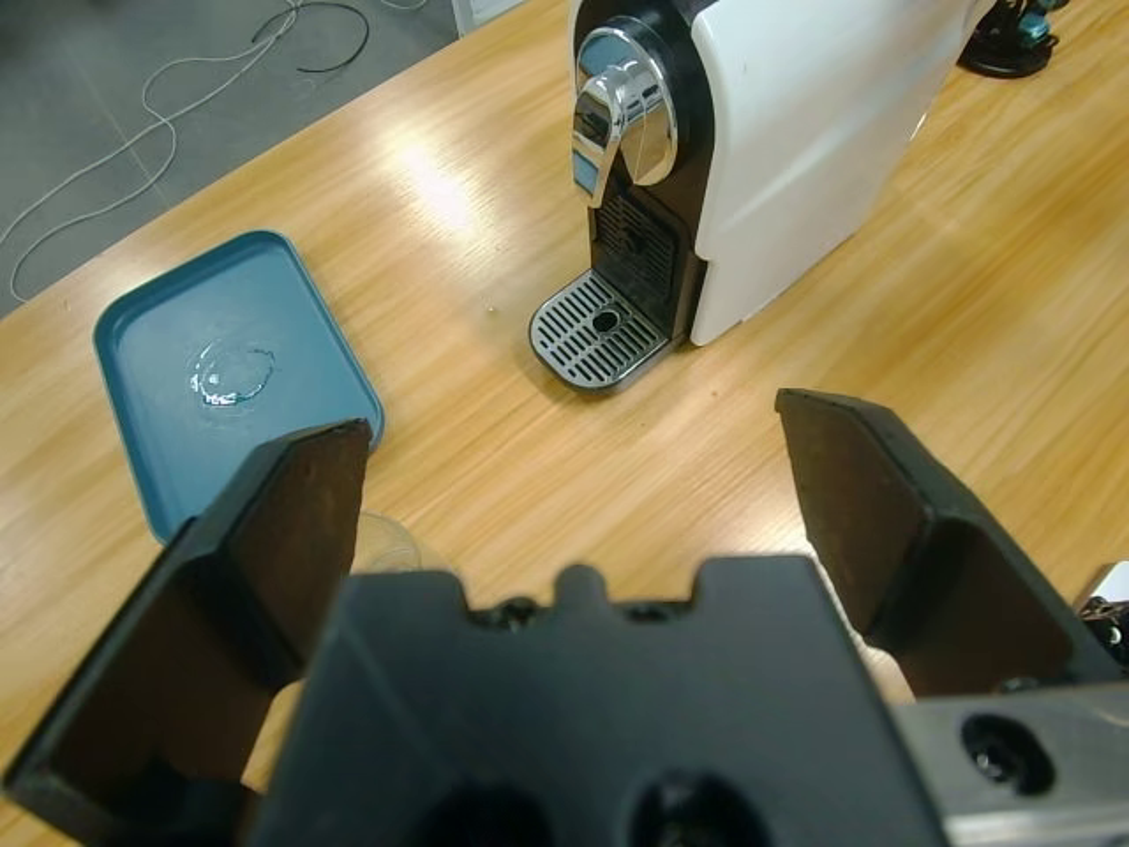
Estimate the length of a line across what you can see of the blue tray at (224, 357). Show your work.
Actual size ≈ 17.3 cm
Edges: (119, 424), (338, 327)
Size in pixels = √((338 − 119)² + (424 − 327)²) = 240 px
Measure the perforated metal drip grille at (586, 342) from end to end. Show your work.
Actual size ≈ 7.2 cm
Edges: (557, 371), (627, 302)
Size in pixels = √((627 − 557)² + (371 − 302)²) = 98 px
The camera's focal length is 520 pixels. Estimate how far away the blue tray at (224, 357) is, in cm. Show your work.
Distance from the camera = focal length × actual size ÷ size in pixels = 520 × 17.3 ÷ 240 = 37.5 cm
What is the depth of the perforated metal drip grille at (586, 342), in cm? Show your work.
Distance from the camera = focal length × actual size ÷ size in pixels = 520 × 7.2 ÷ 98 = 38.2 cm
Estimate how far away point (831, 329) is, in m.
0.383
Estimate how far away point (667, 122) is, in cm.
22.3
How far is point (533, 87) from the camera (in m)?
0.489
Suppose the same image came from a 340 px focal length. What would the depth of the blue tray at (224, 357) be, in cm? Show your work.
Distance from the camera = focal length × actual size ÷ size in pixels = 340 × 17.3 ÷ 240 = 24.5 cm
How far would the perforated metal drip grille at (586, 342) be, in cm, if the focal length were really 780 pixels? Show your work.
Distance from the camera = focal length × actual size ÷ size in pixels = 780 × 7.2 ÷ 98 = 57.3 cm
